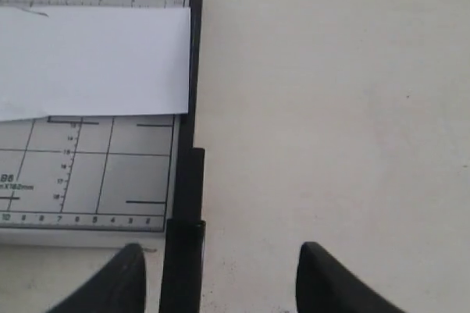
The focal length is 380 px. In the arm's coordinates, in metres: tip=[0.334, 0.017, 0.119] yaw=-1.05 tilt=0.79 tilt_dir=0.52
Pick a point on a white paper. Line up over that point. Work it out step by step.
White paper: pixel (55, 60)
Spot straight below the gripper: (216, 308)
Error right in the picture ≈ -0.117 m
Error up in the picture ≈ 0.162 m
Picture right, in the arm's axes = (cos(yaw), sin(yaw)) = (cos(-1.05), sin(-1.05)) = (0.498, -0.867)
Picture up, in the arm's axes = (-sin(yaw), cos(yaw)) = (0.867, 0.498)
Move = error right × picture right + error up × picture up = -0.117 × (0.498, -0.867) + 0.162 × (0.867, 0.498) = (0.082, 0.182) m
New position = tip + move = (0.334, 0.017) + (0.082, 0.182) = (0.416, 0.199) m
Distance to move = √(0.082² + 0.182²) = 0.200 m
Already lined up (within 0.02 m)? 0.200 ≥ 0.02, so no
